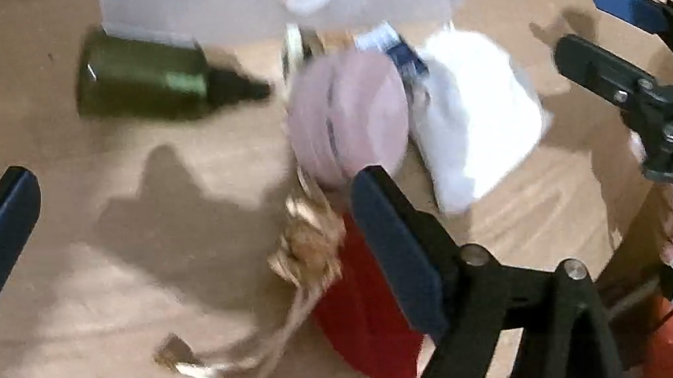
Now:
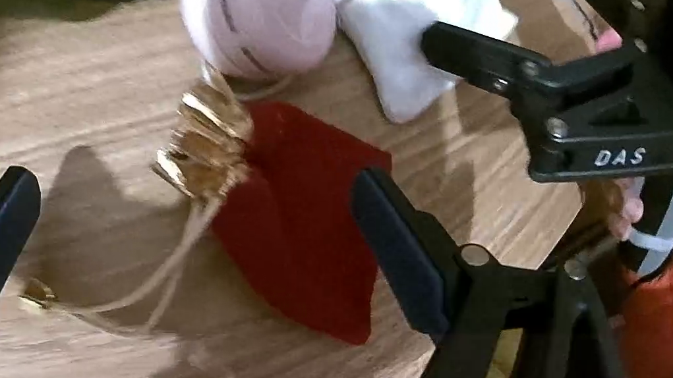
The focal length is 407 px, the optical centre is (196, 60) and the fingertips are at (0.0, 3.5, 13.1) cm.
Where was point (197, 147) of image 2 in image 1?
[307, 252]
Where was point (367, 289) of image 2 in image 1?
[416, 348]
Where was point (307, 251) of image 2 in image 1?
[377, 325]
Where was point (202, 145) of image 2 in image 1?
[309, 249]
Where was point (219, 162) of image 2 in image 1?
[322, 261]
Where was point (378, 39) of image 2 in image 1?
[439, 148]
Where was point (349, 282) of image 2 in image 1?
[405, 346]
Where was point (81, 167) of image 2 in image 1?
[198, 256]
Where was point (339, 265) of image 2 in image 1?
[399, 333]
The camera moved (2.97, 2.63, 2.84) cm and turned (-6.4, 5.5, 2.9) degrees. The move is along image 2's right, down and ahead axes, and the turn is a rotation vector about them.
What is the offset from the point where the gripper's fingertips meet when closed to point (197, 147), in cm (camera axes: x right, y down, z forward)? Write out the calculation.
Same point in image 1: (307, 252)
Lens distortion: too large to triangulate
Depth ≈ 11.4 cm
Right of the camera = (x − centre x) × depth ÷ focal length = (197 − 196) × 11.4 ÷ 407 = 0.0 cm
Down from the camera = (y − centre y) × depth ÷ focal length = (147 − 60) × 11.4 ÷ 407 = 2.4 cm
Offset = (right, down, depth) − fingertips = (0.0, 2.4, 11.4) − (0.0, 3.5, 13.1) = (0.0, -1.1, -1.7) cm
If I closed now, would that point be between the fingertips? maybe
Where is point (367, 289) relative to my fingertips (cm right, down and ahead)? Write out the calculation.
Same point in image 1: (416, 348)
Lens distortion: too large to triangulate
Depth ≈ 11.2 cm
Right of the camera ≈ 5.7 cm
Down from the camera ≈ 7.7 cm
Offset = (right, down, depth) − fingertips = (5.7, 7.7, 11.2) − (0.0, 3.5, 13.1) = (5.7, 4.2, -1.9) cm
If I closed now, would that point be between the fingertips? no
